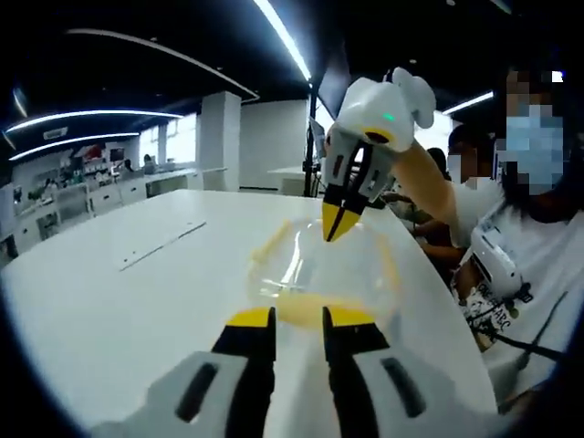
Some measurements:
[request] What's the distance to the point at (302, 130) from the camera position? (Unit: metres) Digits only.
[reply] 4.604
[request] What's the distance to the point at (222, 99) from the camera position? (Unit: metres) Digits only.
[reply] 3.733
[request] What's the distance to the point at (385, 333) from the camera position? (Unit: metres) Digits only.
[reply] 0.178
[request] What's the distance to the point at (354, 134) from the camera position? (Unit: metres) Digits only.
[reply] 0.181
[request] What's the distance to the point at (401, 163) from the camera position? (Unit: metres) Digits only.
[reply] 0.273
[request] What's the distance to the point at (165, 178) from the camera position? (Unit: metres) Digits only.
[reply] 2.475
